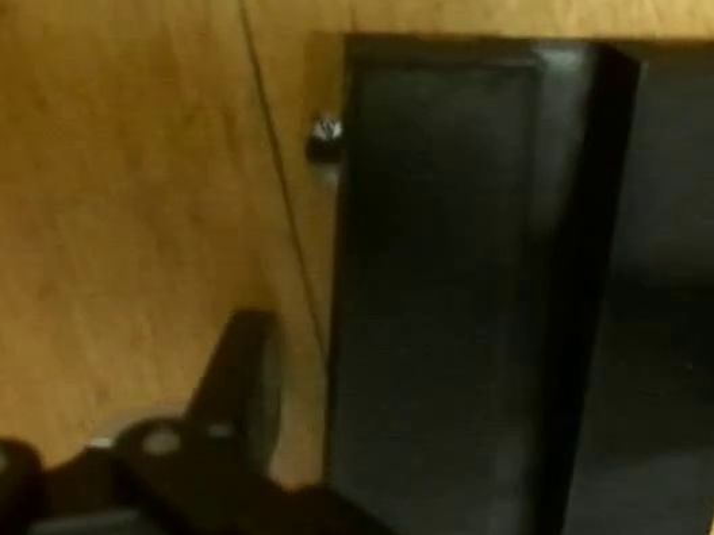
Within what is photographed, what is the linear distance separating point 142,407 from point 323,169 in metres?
0.051

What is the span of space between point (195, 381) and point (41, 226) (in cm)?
3.6

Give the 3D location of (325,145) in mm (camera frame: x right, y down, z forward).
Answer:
(-5, -18, 147)

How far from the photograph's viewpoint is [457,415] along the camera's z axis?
0.154 metres

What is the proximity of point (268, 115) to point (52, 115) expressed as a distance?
3.1cm

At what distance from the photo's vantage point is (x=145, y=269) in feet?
0.500

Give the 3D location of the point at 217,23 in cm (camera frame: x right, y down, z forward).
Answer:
(-2.0, -3.4, 13.7)

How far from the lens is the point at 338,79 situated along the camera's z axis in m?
0.143

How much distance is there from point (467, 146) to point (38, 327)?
0.073 meters

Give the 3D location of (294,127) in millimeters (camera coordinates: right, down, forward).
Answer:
(-9, -21, 145)

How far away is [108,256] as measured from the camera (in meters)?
0.151

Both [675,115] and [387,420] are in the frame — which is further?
[387,420]

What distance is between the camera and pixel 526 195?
138 millimetres

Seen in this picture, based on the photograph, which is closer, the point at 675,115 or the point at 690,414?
the point at 675,115

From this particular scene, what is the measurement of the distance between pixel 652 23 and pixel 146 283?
3.36 inches

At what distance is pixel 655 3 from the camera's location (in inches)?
5.62

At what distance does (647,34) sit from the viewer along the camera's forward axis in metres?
0.145

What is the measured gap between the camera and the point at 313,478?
0.174 meters

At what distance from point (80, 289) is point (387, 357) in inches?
1.91

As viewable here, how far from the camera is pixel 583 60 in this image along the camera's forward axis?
14.2 centimetres
